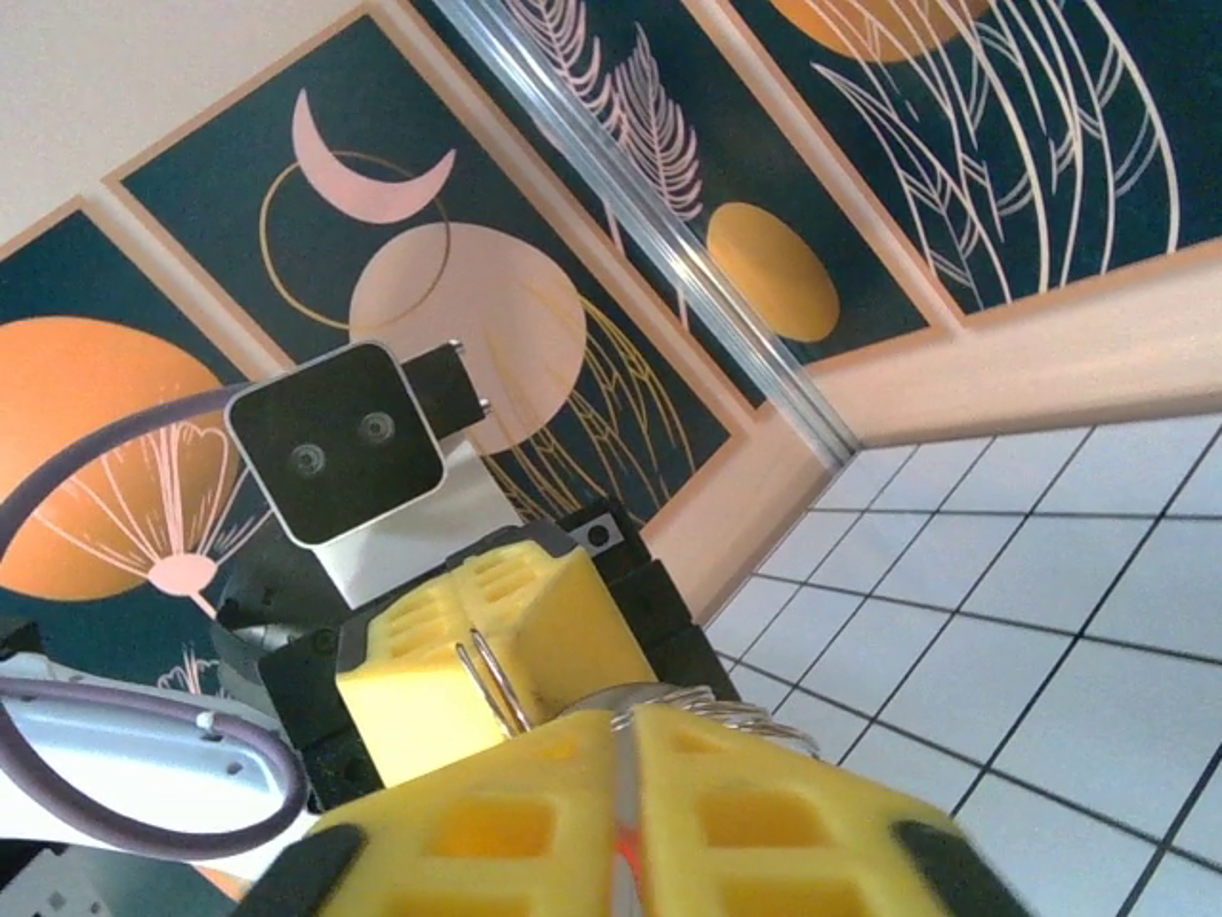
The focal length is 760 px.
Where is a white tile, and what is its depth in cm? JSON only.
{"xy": [969, 688], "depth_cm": 47.8}
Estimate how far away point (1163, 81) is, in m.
0.418
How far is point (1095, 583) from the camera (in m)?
0.470
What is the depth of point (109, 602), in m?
0.696
